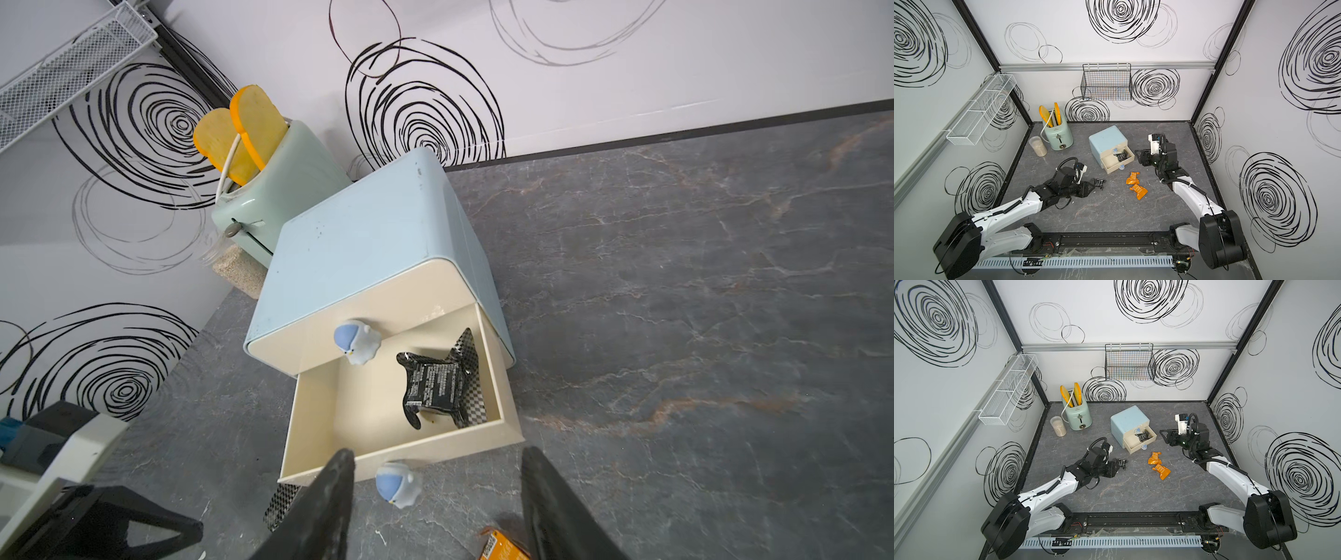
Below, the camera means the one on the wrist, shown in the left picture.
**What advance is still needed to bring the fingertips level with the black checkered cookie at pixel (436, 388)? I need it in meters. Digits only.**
0.116

